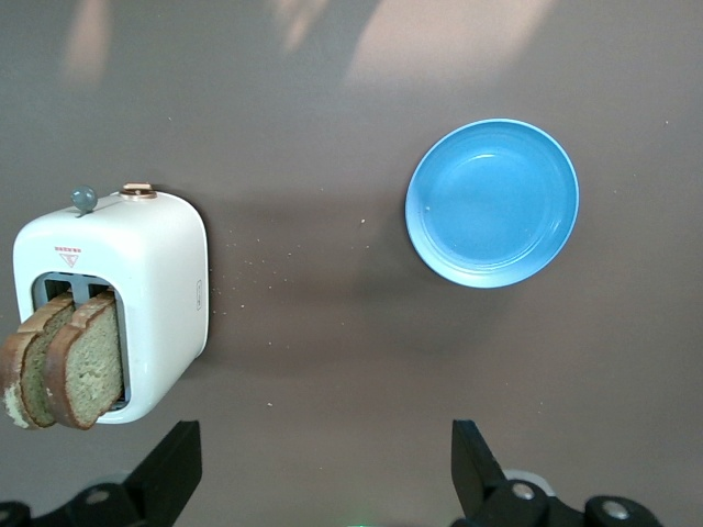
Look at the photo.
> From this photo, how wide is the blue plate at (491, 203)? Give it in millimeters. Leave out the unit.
199
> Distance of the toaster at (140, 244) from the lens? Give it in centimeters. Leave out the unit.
39.7
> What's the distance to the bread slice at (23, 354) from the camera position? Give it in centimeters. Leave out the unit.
35.1
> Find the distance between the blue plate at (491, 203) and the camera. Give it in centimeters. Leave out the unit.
51.1
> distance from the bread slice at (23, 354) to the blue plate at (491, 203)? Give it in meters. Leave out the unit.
0.492
